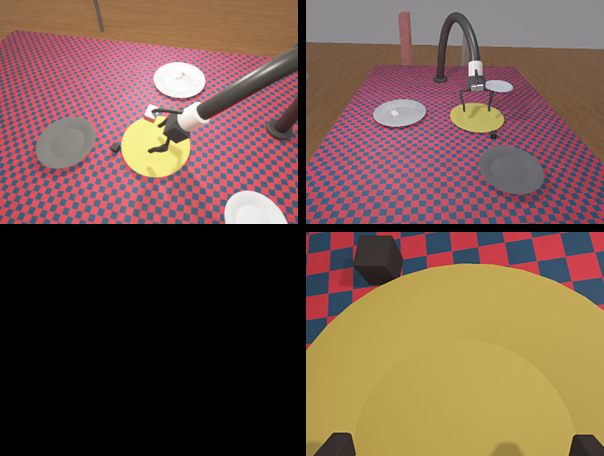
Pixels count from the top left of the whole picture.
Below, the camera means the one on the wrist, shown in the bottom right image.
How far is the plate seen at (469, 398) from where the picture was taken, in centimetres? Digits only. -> 15.2
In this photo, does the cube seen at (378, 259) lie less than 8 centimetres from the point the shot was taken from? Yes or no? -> No.
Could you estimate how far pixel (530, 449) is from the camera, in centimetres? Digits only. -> 13.9
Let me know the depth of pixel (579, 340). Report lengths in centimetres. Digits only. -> 14.8
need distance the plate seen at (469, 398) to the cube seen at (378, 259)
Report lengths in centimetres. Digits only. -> 11.9
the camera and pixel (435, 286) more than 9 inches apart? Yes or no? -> No.
